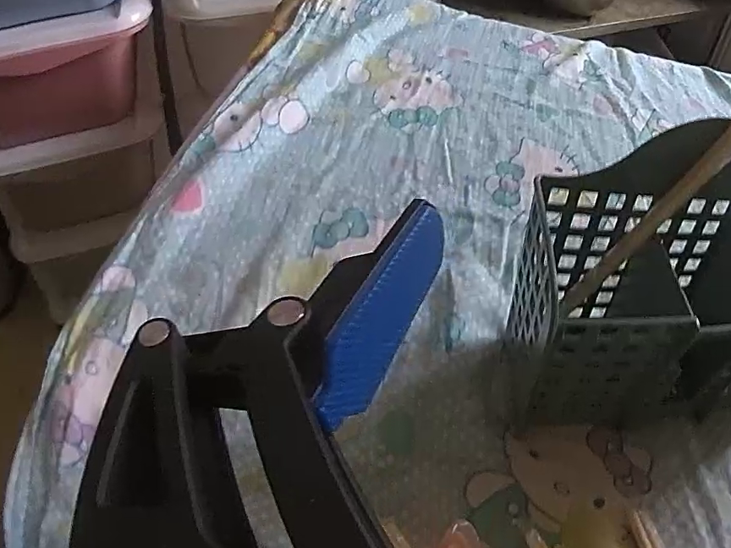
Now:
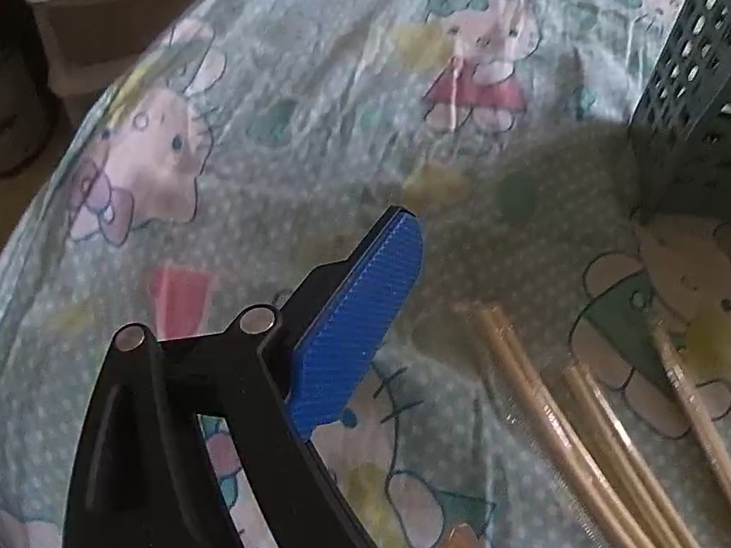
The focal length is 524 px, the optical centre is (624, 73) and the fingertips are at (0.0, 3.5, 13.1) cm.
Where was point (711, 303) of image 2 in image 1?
[584, 503]
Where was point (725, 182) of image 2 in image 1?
[582, 404]
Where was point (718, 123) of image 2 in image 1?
[554, 370]
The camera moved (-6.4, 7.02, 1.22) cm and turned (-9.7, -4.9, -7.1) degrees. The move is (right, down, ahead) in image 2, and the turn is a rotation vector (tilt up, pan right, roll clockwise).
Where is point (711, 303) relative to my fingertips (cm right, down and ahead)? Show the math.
In image 1: (584, 503)
Lens distortion: too large to triangulate
Depth by eye ≈ 21.1 cm
Right of the camera ≈ 3.8 cm
Down from the camera ≈ 10.1 cm
Offset = (right, down, depth) - fingertips = (3.8, 10.1, 21.1) - (0.0, 3.5, 13.1) = (3.8, 6.6, 8.0) cm
Between the fingers? no
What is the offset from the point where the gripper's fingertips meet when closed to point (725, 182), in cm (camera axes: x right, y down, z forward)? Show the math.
In image 1: (582, 404)
Lens distortion: too large to triangulate
Depth by eye ≈ 22.9 cm
Right of the camera ≈ 4.6 cm
Down from the camera ≈ 4.9 cm
Offset = (right, down, depth) - fingertips = (4.6, 4.9, 22.9) - (0.0, 3.5, 13.1) = (4.6, 1.4, 9.8) cm
Between the fingers? no
